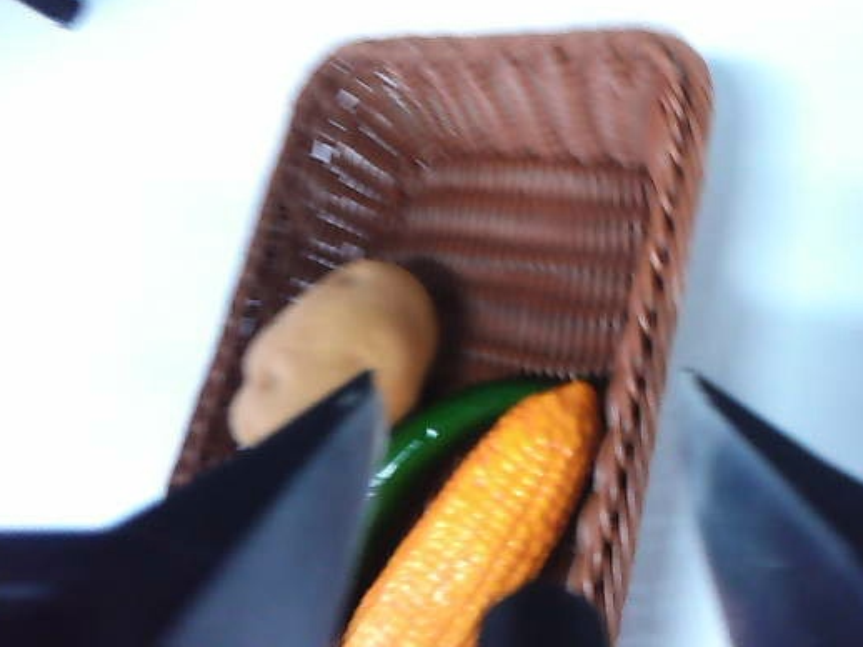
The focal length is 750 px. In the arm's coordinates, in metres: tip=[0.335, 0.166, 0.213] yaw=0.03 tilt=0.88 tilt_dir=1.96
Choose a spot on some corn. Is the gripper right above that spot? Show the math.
Corn: pixel (437, 604)
Where the gripper would land: (723, 522)
Gap right in the picture ≈ 0.005 m (measured parallel to the ground, though from here the point appears left of the landing spot)
Gap up in the picture ≈ -0.026 m
Picture right, in the arm's axes = (cos(yaw), sin(yaw)) = (cos(0.03), sin(0.03)) = (1.000, 0.030)
Picture up, in the arm's axes = (-sin(yaw), cos(yaw)) = (-0.030, 1.000)
Move = gap right × picture right + gap up × picture up = 0.005 × (1.000, 0.030) + (-0.026) × (-0.030, 1.000) = (0.006, -0.026) m
New position = tip + move = (0.335, 0.166) + (0.006, -0.026) = (0.341, 0.140) m
Distance to move = √(0.006² + (-0.026)²) = 0.027 m
Lined up (within 0.02 m)? 0.027 ≥ 0.02, so no
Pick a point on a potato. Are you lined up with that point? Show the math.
Potato: pixel (367, 317)
Where the gripper would land: (723, 522)
Gap right in the picture ≈ -0.118 m
Gap up in the picture ≈ 0.071 m
Picture right, in the arm's axes = (cos(yaw), sin(yaw)) = (cos(0.03), sin(0.03)) = (1.000, 0.030)
Picture up, in the arm's axes = (-sin(yaw), cos(yaw)) = (-0.030, 1.000)
Move = gap right × picture right + gap up × picture up = -0.118 × (1.000, 0.030) + 0.071 × (-0.030, 1.000) = (-0.120, 0.067) m
New position = tip + move = (0.335, 0.166) + (-0.120, 0.067) = (0.215, 0.233) m
Distance to move = √((-0.120)² + 0.067²) = 0.137 m
Lined up (within 0.02 m)? 0.137 ≥ 0.02, so no
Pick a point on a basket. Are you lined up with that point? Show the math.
Basket: pixel (522, 167)
Where the gripper would land: (723, 522)
Gap right in the picture ≈ -0.074 m
Gap up in the picture ≈ 0.155 m
Picture right, in the arm's axes = (cos(yaw), sin(yaw)) = (cos(0.03), sin(0.03)) = (1.000, 0.030)
Picture up, in the arm's axes = (-sin(yaw), cos(yaw)) = (-0.030, 1.000)
Move = gap right × picture right + gap up × picture up = -0.074 × (1.000, 0.030) + 0.155 × (-0.030, 1.000) = (-0.079, 0.153) m
New position = tip + move = (0.335, 0.166) + (-0.079, 0.153) = (0.256, 0.319) m
Distance to move = √((-0.079)² + 0.153²) = 0.172 m
Lined up (within 0.02 m)? 0.172 ≥ 0.02, so no
